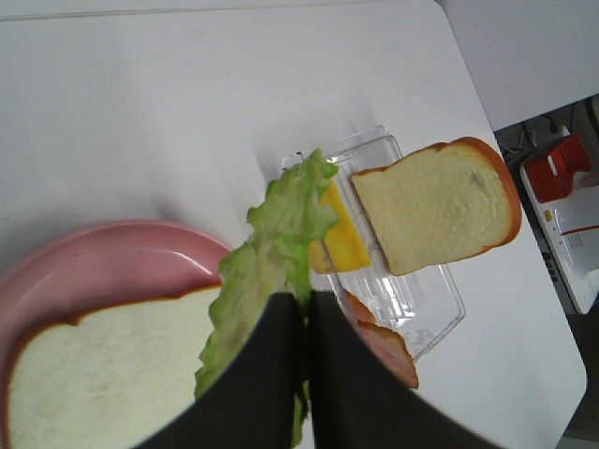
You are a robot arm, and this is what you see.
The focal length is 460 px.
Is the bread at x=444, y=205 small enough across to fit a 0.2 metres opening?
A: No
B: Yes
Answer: B
